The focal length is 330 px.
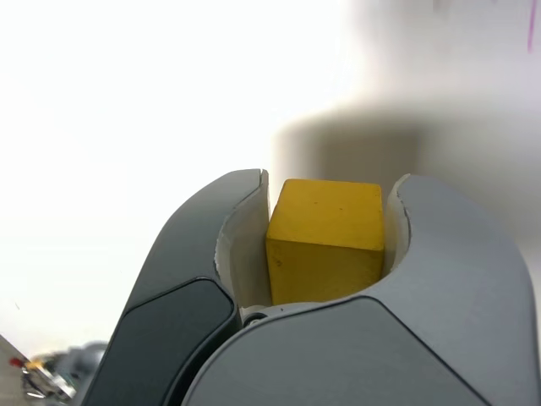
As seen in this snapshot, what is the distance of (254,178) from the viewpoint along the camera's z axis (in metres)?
0.10

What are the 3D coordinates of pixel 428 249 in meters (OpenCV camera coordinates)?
(0.034, 0.010, 0.069)

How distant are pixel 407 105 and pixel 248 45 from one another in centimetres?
8.9

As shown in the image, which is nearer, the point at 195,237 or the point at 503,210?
the point at 195,237

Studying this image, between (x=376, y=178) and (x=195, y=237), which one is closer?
(x=195, y=237)

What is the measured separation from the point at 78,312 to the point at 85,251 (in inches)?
4.28

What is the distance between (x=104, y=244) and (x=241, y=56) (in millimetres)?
207

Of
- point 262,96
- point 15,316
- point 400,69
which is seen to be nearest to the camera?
point 400,69

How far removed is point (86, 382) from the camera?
0.37 meters

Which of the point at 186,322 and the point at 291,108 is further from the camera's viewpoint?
the point at 291,108

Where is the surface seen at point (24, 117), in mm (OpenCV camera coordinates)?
(-173, -61, 231)

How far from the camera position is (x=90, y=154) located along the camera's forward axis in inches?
9.31

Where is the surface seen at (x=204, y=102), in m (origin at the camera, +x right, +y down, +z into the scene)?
(-0.037, -0.060, 0.196)

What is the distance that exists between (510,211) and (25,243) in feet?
1.30

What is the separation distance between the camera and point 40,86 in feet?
0.70

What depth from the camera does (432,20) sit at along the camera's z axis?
150 mm

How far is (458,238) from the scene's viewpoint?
7.1cm

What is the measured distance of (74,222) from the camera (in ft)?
0.92

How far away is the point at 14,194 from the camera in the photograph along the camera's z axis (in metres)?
0.28

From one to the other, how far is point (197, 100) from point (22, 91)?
0.413ft

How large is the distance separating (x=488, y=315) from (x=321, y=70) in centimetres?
14.7

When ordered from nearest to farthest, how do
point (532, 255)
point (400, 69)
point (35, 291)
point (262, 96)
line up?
point (400, 69) < point (262, 96) < point (532, 255) < point (35, 291)

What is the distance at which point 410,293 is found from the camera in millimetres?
61
